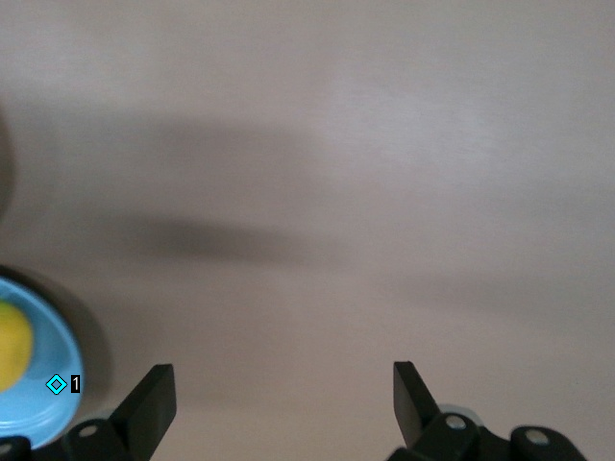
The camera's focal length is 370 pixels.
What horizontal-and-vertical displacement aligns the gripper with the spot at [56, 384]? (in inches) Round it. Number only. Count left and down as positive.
(9, 4)

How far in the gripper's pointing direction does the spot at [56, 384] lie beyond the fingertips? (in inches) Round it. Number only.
8

